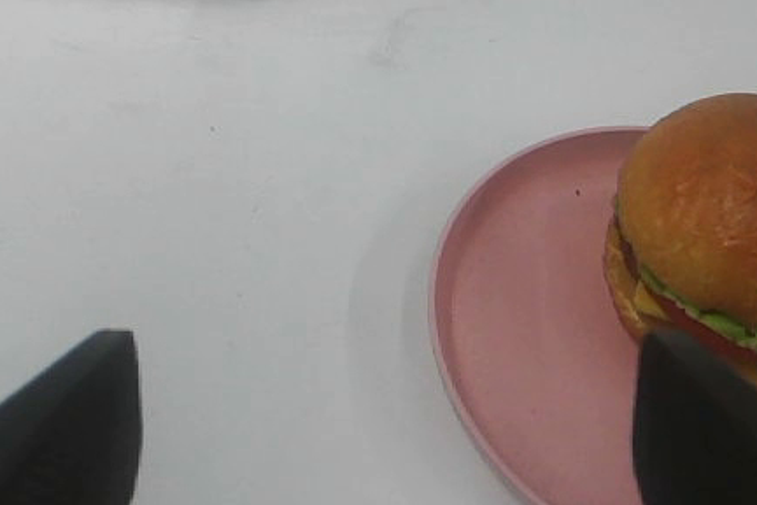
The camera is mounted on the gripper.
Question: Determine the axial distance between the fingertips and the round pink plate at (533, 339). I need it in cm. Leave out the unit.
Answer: 22.1

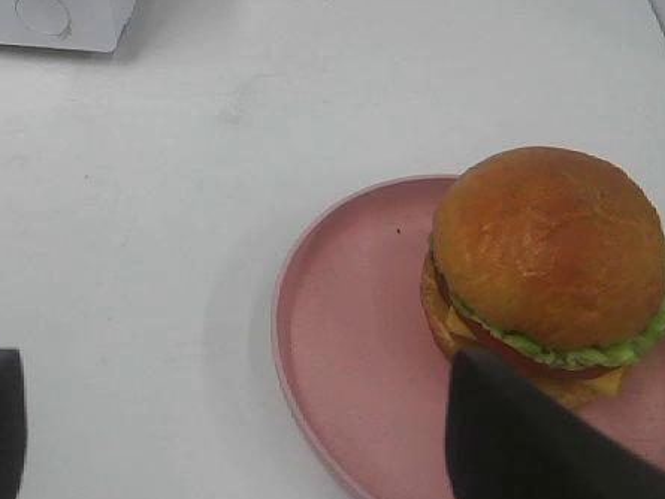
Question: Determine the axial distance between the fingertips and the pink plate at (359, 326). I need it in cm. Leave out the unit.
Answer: 23.6

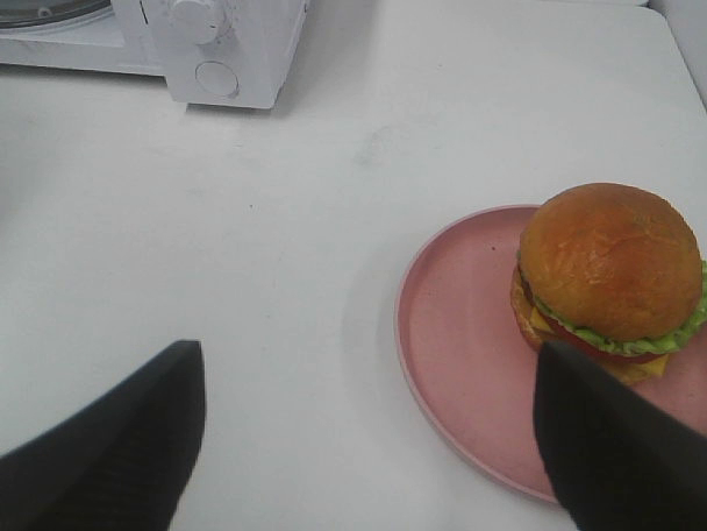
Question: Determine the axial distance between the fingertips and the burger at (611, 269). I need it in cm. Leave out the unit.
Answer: 17.5

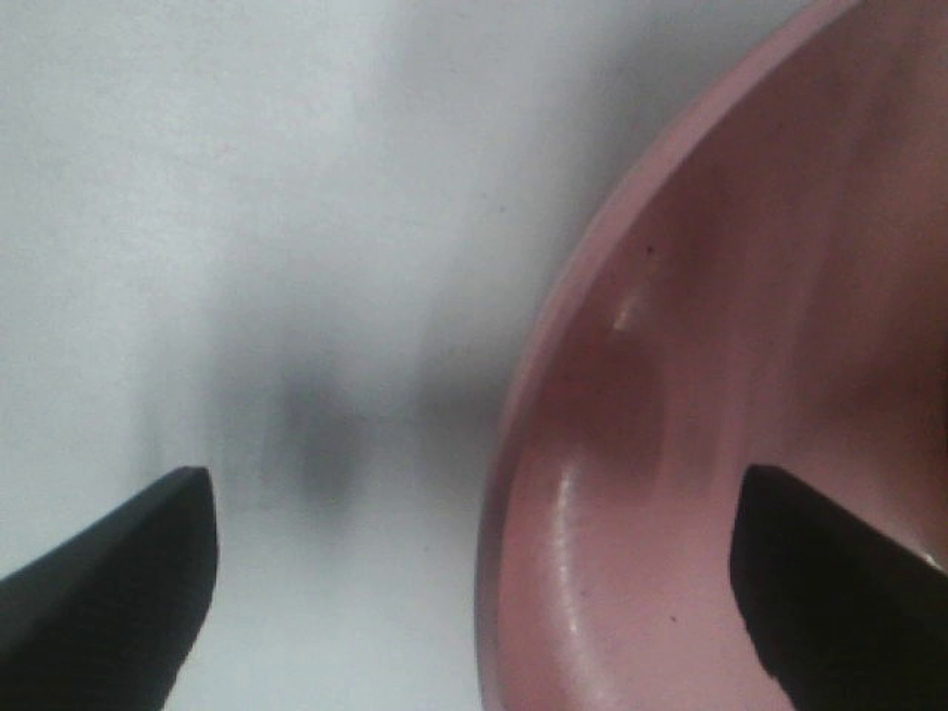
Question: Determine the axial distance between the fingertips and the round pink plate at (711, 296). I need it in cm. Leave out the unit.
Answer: 1.7

